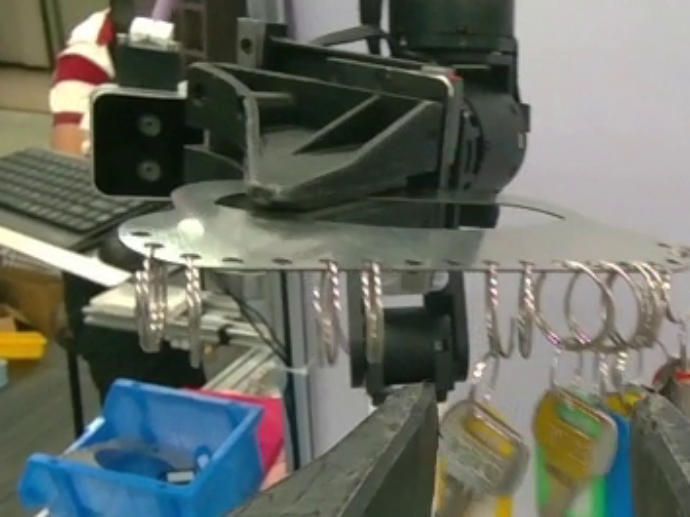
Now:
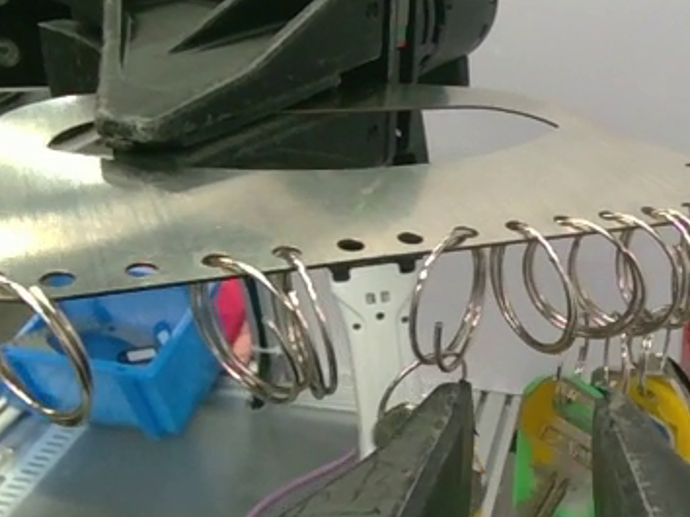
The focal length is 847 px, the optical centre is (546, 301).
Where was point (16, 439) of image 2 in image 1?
out of view
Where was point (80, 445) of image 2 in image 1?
out of view
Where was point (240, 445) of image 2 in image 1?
out of view
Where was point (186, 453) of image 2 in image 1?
out of view
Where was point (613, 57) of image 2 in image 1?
[641, 221]
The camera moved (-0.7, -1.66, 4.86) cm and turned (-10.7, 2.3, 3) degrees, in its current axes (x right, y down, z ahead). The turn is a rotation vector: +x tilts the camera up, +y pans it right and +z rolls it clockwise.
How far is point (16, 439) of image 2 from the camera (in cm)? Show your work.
In image 1: out of view, so can't triangulate
Depth ≈ 90.6 cm
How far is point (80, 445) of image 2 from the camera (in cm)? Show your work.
In image 1: out of view, so can't triangulate
Depth ≈ 90.2 cm
